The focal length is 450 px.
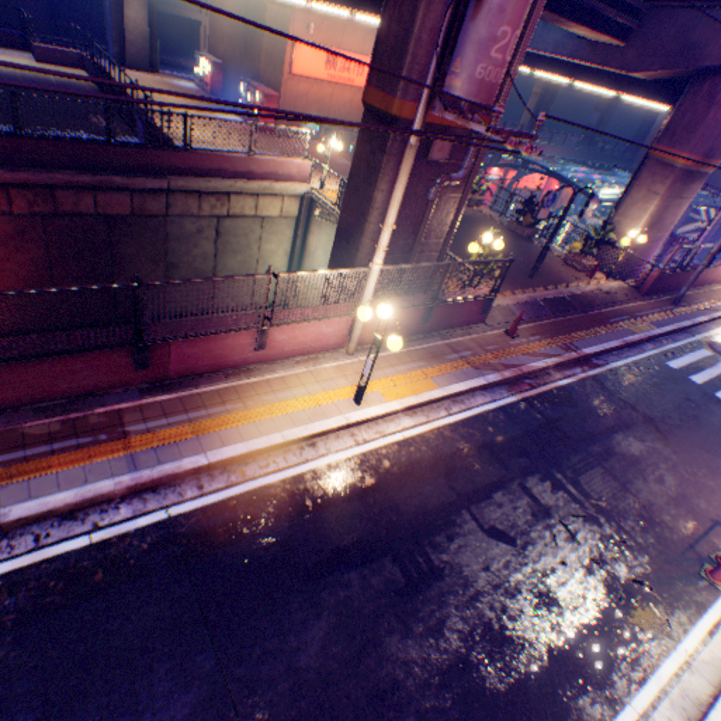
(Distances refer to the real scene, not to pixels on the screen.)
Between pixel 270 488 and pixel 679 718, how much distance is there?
644 cm

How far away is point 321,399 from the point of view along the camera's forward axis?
29.8 feet

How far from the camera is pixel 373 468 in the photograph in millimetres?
8302

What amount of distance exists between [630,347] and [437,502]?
1086cm

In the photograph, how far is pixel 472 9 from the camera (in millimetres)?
6127

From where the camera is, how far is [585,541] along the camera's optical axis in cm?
825

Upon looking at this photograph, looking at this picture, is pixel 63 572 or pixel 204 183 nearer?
pixel 63 572

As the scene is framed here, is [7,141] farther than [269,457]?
Yes

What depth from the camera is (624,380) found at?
13476 millimetres

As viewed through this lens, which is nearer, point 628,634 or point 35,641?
point 35,641

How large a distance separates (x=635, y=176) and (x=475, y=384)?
14.0m

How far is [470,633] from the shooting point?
6.39 metres

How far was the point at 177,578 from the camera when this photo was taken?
5.90 metres

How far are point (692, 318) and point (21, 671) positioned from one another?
2239 cm

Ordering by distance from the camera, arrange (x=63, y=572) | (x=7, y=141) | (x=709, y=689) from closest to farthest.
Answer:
(x=63, y=572) → (x=709, y=689) → (x=7, y=141)

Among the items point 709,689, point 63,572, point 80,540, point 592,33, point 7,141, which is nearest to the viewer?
point 63,572

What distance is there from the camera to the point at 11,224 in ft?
46.7

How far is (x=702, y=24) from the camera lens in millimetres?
15829

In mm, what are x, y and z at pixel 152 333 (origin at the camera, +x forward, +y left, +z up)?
(7375, 3499, 447)

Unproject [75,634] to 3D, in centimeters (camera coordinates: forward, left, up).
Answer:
(511, 334, -320)

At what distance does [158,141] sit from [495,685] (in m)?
18.3

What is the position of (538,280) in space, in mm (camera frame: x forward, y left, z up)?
(17213, -6656, 3008)

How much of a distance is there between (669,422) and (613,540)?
5414mm
